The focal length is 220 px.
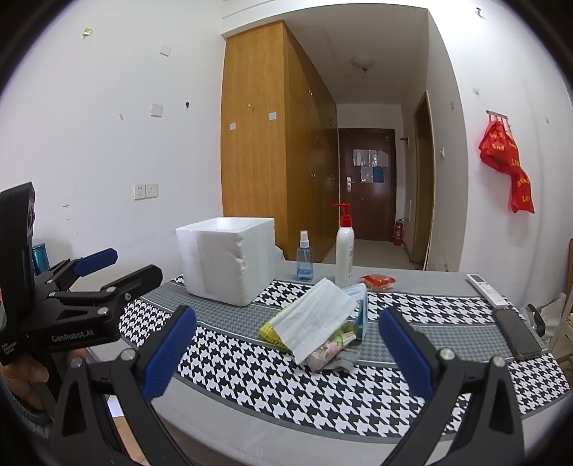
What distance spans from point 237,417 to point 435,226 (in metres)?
2.137

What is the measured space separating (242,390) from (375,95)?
158.42 inches

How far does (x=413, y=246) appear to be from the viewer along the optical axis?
261.9cm

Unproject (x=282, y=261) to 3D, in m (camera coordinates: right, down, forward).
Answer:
(-0.015, 0.055, 0.711)

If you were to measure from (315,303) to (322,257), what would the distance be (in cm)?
256.0

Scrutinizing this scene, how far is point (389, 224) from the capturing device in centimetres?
364.5

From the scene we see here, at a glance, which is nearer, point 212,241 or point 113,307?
point 113,307

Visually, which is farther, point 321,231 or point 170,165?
point 321,231

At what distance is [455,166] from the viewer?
1.163 m

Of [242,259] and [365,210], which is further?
[365,210]

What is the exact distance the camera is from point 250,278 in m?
0.449

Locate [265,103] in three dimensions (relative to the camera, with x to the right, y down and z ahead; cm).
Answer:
(-16.7, -108.5, 144.1)

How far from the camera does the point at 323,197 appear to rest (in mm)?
2681

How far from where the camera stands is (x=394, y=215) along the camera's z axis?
3570mm

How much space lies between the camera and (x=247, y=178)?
166.0 cm

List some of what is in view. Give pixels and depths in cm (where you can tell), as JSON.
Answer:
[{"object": "white foam box", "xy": [227, 258], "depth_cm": 41.8}, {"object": "remote", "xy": [486, 289]}, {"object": "white folded cloth", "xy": [315, 319], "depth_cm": 30.2}, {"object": "red packet", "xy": [378, 281], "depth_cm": 48.3}, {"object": "yellow foam net", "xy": [269, 332]}, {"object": "white pump bottle", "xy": [345, 247], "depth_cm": 47.6}]

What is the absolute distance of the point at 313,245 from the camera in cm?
237.3

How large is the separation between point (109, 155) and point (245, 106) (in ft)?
3.681
